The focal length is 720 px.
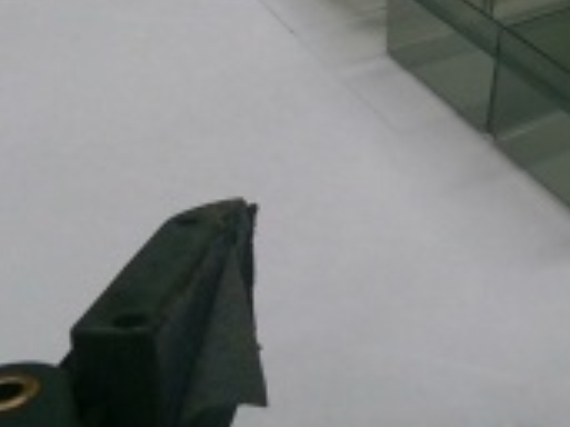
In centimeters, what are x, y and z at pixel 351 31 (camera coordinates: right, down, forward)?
(2.7, -7.1, 28.1)

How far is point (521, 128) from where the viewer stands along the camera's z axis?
0.675 feet

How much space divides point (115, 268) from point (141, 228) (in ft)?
0.05

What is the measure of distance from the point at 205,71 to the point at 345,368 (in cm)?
13.7

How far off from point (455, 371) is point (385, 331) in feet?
0.06

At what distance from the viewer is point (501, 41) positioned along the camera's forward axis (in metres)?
0.20

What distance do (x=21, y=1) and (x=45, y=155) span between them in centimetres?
10.6

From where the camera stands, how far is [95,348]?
2.74 inches

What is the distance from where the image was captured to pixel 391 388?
0.16 m

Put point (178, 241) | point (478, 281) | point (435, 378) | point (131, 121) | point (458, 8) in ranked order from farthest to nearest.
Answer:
point (131, 121) → point (458, 8) → point (478, 281) → point (435, 378) → point (178, 241)

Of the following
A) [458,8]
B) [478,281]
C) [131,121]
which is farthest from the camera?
[131,121]

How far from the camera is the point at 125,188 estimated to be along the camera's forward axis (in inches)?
8.57

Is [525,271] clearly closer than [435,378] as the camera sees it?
No

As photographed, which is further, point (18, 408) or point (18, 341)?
point (18, 341)

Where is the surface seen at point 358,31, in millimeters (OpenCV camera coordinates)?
(29, -71, 280)

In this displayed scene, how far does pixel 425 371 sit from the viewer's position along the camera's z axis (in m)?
0.16

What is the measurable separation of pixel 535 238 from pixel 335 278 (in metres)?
0.06

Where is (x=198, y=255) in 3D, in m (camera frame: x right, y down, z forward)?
(-0.009, 0.005, 0.084)

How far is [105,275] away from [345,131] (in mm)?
88

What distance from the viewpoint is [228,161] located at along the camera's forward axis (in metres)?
0.22

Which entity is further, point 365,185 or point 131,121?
point 131,121

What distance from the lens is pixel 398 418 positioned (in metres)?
0.15

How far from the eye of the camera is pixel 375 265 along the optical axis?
0.19 meters
